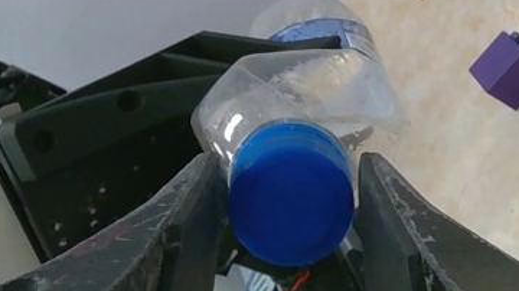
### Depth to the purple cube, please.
Roughly 42.1 centimetres.

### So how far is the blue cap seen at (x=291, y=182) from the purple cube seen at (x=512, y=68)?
~32.2 centimetres

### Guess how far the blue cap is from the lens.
I'd estimate 13.3 centimetres.

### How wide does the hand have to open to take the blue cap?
Just about 2.6 centimetres.

